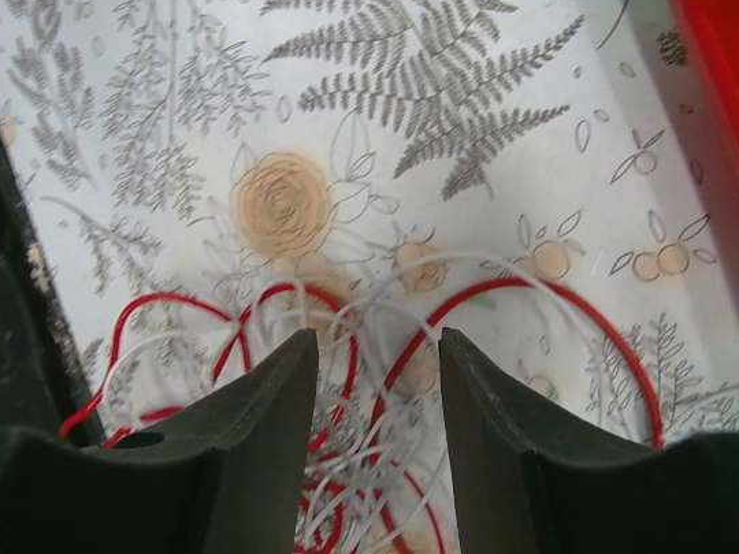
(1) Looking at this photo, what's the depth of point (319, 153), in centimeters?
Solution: 19.6
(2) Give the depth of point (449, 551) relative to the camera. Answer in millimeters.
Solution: 191
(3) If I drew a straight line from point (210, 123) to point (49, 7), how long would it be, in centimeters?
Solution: 9.4
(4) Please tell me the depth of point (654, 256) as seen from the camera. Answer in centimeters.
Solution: 16.6
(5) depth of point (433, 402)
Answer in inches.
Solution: 7.5
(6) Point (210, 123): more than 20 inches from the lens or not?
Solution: No
